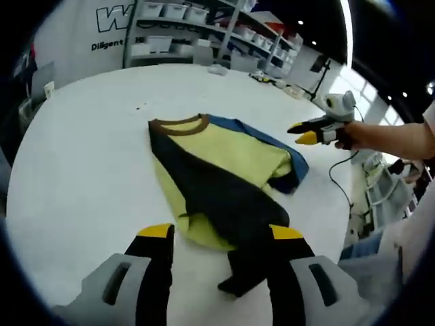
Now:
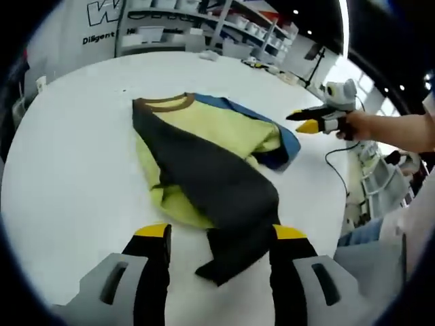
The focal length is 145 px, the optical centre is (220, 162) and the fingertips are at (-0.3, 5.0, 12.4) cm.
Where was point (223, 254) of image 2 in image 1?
[241, 270]
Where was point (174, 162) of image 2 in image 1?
[194, 189]
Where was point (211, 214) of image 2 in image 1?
[228, 235]
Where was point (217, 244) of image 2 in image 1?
[237, 264]
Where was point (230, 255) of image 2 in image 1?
[247, 271]
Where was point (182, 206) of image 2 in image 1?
[207, 233]
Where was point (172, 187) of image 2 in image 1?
[197, 216]
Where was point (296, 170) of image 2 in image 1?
[305, 191]
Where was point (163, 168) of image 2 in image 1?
[187, 197]
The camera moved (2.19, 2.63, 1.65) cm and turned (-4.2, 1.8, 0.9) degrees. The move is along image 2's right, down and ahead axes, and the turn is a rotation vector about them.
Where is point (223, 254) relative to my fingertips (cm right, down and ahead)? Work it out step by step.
Same point in image 1: (241, 270)
Lens distortion: too large to triangulate
Depth ~ 13.3 cm
Right of the camera ~ 0.4 cm
Down from the camera ~ 9.9 cm
From the fingertips = (right, down, depth) - fingertips = (0.4, 9.9, 13.3) - (-0.3, 5.0, 12.4) = (0.7, 4.9, 0.9) cm
Would closing now pinch that exact spot? no
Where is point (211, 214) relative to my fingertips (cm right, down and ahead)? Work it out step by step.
Same point in image 1: (228, 235)
Lens distortion: too large to triangulate
Depth ~ 13.7 cm
Right of the camera ~ -0.9 cm
Down from the camera ~ 5.1 cm
From the fingertips = (right, down, depth) - fingertips = (-0.9, 5.1, 13.7) - (-0.3, 5.0, 12.4) = (-0.6, 0.1, 1.3) cm
Would closing now pinch that exact spot? maybe
